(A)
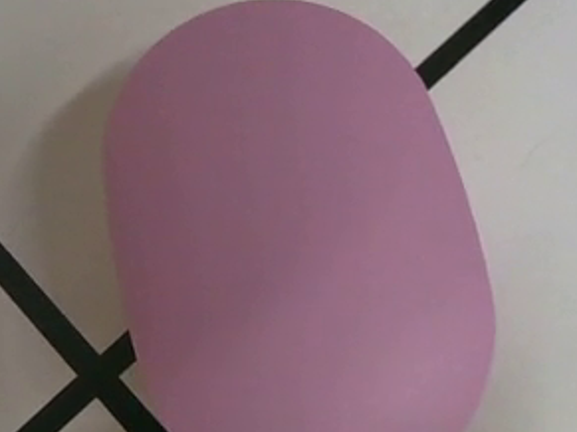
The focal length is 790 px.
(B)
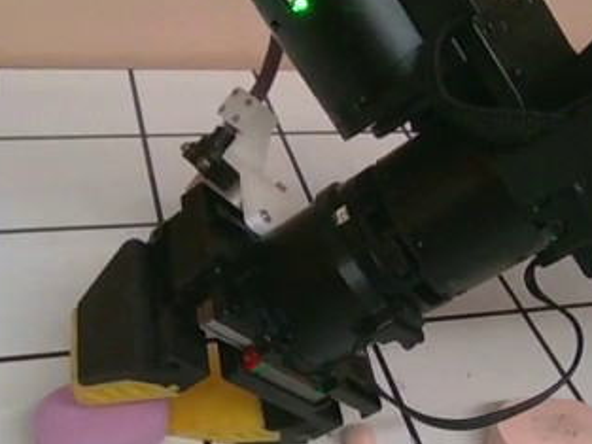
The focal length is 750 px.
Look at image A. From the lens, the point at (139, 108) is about 3.7 inches away.
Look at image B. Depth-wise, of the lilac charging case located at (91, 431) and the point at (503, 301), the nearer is the lilac charging case located at (91, 431).
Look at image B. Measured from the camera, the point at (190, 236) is 10.6 inches away.
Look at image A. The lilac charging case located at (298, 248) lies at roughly 3.4 inches from the camera.
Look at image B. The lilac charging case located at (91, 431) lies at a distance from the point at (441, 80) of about 7.8 inches.
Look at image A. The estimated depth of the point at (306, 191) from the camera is 3.5 inches.
